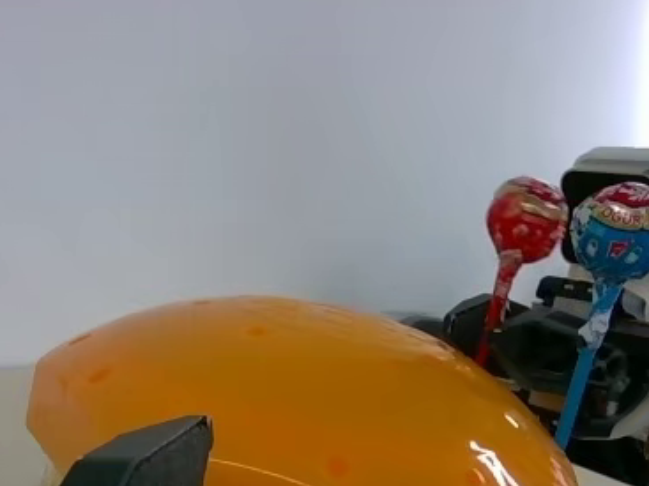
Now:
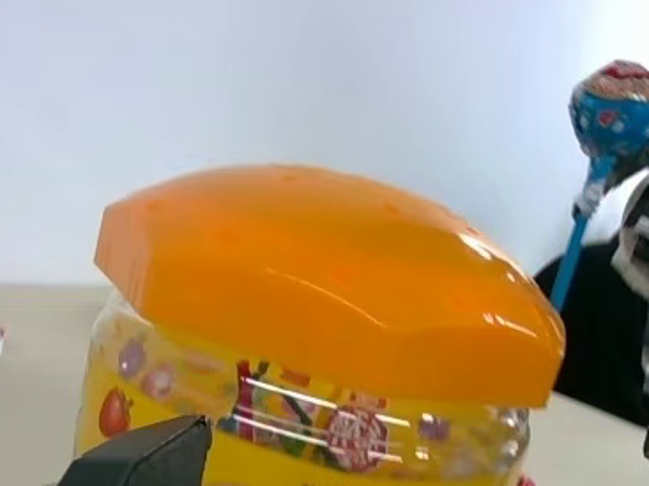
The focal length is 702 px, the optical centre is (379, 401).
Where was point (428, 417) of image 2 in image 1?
out of view
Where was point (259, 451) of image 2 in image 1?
out of view
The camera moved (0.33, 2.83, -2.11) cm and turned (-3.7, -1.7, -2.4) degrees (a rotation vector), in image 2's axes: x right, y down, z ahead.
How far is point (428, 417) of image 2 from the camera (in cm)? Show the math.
Same point in image 1: out of view, so can't triangulate
Depth ≈ 14.9 cm
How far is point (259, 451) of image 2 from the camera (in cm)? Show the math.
Same point in image 1: out of view, so can't triangulate
Depth ≈ 14.2 cm
